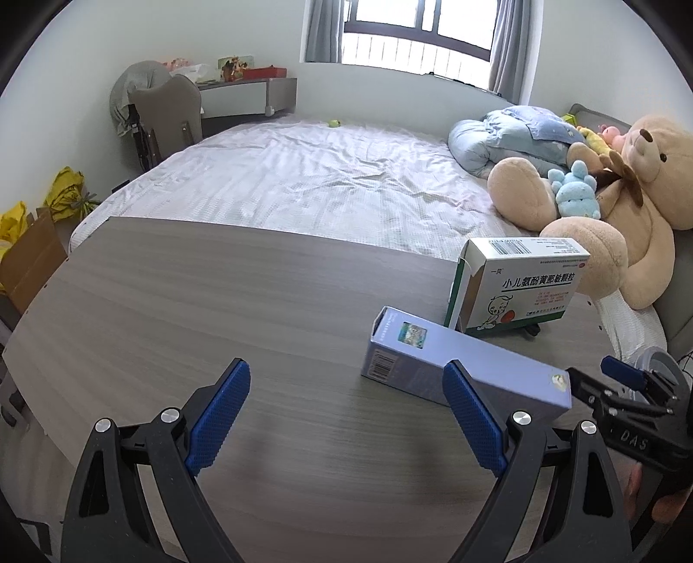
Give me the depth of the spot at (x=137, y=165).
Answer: It's 44.7 in away.
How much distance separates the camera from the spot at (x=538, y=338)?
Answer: The spot at (x=538, y=338) sits about 8.4 in away.
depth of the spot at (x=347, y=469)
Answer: Approximately 5.2 in.
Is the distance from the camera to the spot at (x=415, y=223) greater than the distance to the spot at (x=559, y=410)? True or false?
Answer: true
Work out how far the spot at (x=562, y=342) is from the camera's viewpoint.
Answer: Looks like 8.3 in.
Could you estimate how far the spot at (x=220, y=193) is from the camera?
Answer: It's 21.9 in away.
